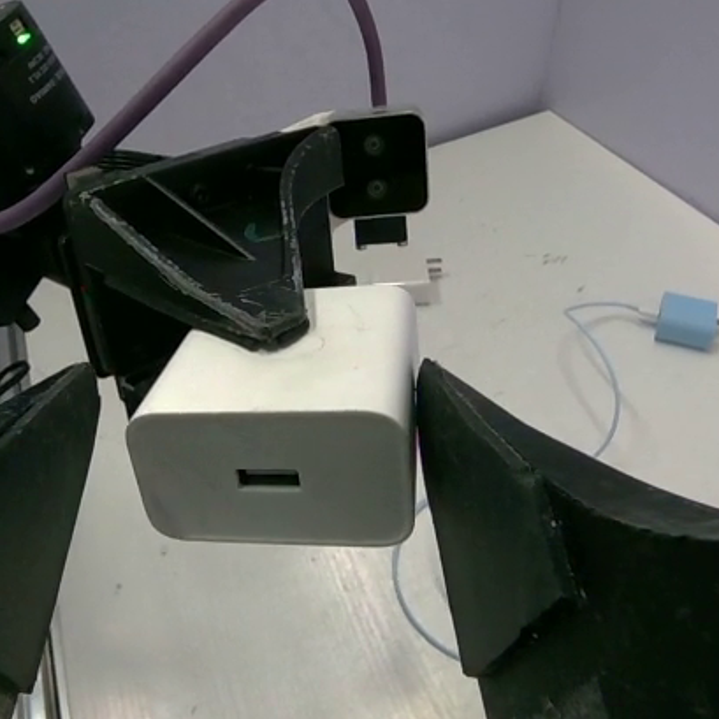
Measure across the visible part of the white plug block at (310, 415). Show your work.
Physical size ≈ 5.1 cm
Edge pixels: (134, 415), (412, 415)
Apparent size = 412 − 134 = 278 px
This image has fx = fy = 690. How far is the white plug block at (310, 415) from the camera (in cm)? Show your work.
Distance = focal length × physical size / apparent size = 690 × 5.1 / 278 = 12.7 cm
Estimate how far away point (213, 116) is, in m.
0.752
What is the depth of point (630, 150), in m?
0.776
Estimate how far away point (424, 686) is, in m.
0.428
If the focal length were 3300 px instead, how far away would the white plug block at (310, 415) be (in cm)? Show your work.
Distance = focal length × physical size / apparent size = 3300 × 5.1 / 278 = 60.5 cm
